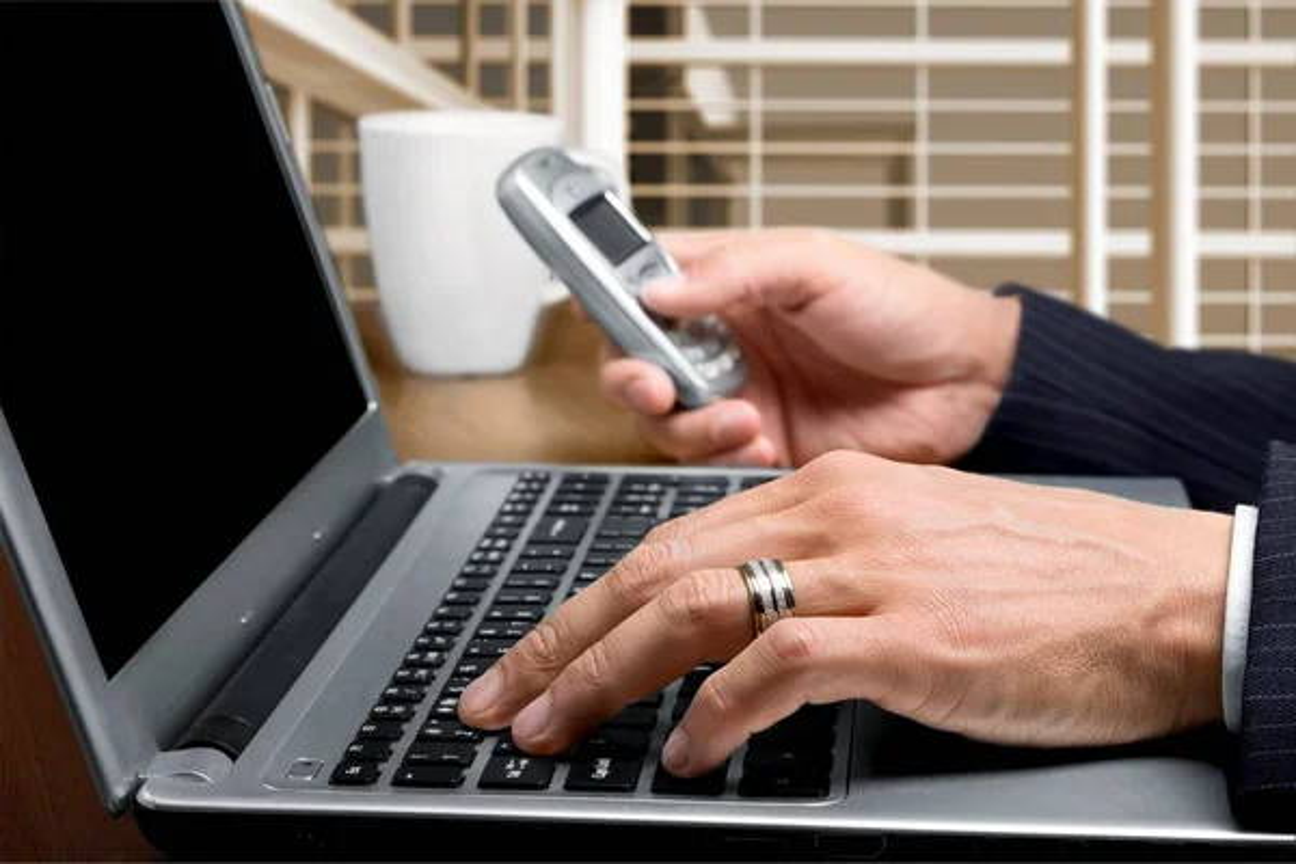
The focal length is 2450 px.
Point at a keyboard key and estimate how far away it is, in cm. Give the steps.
Location: (783, 785)
Edges: (739, 783), (830, 785)
Apparent size = √((830 − 739)² + (785 − 783)²) = 91 px
Real size ≈ 1.9 cm
Distance = focal length × real size ÷ apparent size = 2450 × 1.9 ÷ 91 = 51.2 cm
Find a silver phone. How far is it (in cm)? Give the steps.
Location: (616, 271)
Edges: (517, 160), (724, 394)
Apparent size = √((724 − 517)² + (394 − 160)²) = 312 px
Real size ≈ 10.0 cm
Distance = focal length × real size ÷ apparent size = 2450 × 10.0 ÷ 312 = 78.5 cm
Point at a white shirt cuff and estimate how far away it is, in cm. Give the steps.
Location: (1238, 614)
Edges: (1230, 731), (1245, 506)
Apparent size = √((1245 − 1230)² + (731 − 506)²) = 225 px
Real size ≈ 5.0 cm
Distance = focal length × real size ÷ apparent size = 2450 × 5.0 ÷ 225 = 54.4 cm
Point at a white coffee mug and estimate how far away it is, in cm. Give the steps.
Location: (456, 236)
Edges: (443, 111), (469, 374)
Apparent size = √((469 − 443)² + (374 − 111)²) = 264 px
Real size ≈ 9.8 cm
Distance = focal length × real size ÷ apparent size = 2450 × 9.8 ÷ 264 = 90.9 cm
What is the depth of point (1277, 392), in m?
0.821
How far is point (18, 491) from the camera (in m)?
0.505
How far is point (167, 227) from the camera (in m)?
0.600
